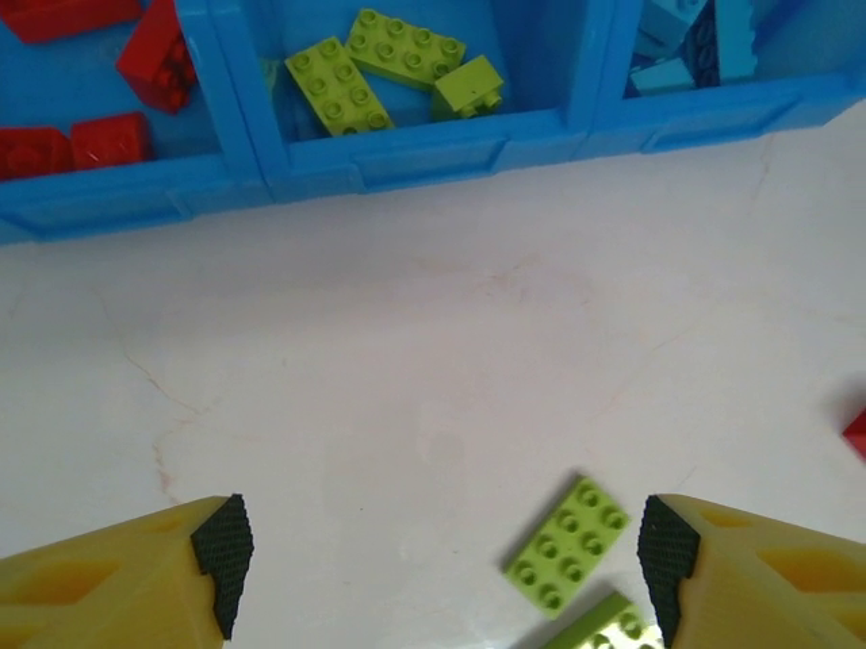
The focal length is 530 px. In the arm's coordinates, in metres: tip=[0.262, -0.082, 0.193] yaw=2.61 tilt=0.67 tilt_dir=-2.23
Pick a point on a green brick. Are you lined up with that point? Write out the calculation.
Green brick: pixel (332, 84)
Going straight down, the gripper lands at: (406, 467)
Gap right in the image ≈ -0.041 m
Gap up in the image ≈ 0.195 m
Image right, in the arm's axes = (cos(yaw), sin(yaw)) = (cos(2.61), sin(2.61)) = (-0.862, 0.507)
Image up, in the arm's axes = (-sin(yaw), cos(yaw)) = (-0.507, -0.862)
Move = gap right × image right + gap up × image up = -0.041 × (-0.862, 0.507) + 0.195 × (-0.507, -0.862) = (-0.064, -0.189) m
New position = tip + move = (0.262, -0.082) + (-0.064, -0.189) = (0.198, -0.271) m
Distance to move = √((-0.064)² + (-0.189)²) = 0.200 m
Lined up (within 0.02 m)? 0.200 ≥ 0.02, so no
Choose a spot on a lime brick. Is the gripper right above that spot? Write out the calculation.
Lime brick: pixel (570, 544)
Going straight down, the gripper lands at: (406, 467)
Gap right in the image ≈ 0.080 m
Gap up in the image ≈ -0.038 m
Image right, in the arm's axes = (cos(yaw), sin(yaw)) = (cos(2.61), sin(2.61)) = (-0.862, 0.507)
Image up, in the arm's axes = (-sin(yaw), cos(yaw)) = (-0.507, -0.862)
Move = gap right × image right + gap up × image up = 0.080 × (-0.862, 0.507) + (-0.038) × (-0.507, -0.862) = (-0.050, 0.073) m
New position = tip + move = (0.262, -0.082) + (-0.050, 0.073) = (0.212, -0.009) m
Distance to move = √((-0.050)² + 0.073²) = 0.088 m
Lined up (within 0.02 m)? 0.088 ≥ 0.02, so no
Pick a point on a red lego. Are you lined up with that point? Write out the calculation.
Red lego: pixel (154, 64)
Going straight down, the gripper lands at: (406, 467)
Gap right in the image ≈ -0.126 m
Gap up in the image ≈ 0.194 m
Image right, in the arm's axes = (cos(yaw), sin(yaw)) = (cos(2.61), sin(2.61)) = (-0.862, 0.507)
Image up, in the arm's axes = (-sin(yaw), cos(yaw)) = (-0.507, -0.862)
Move = gap right × image right + gap up × image up = -0.126 × (-0.862, 0.507) + 0.194 × (-0.507, -0.862) = (0.010, -0.231) m
New position = tip + move = (0.262, -0.082) + (0.010, -0.231) = (0.272, -0.313) m
Distance to move = √(0.010² + (-0.231)²) = 0.231 m
Lined up (within 0.02 m)? 0.231 ≥ 0.02, so no
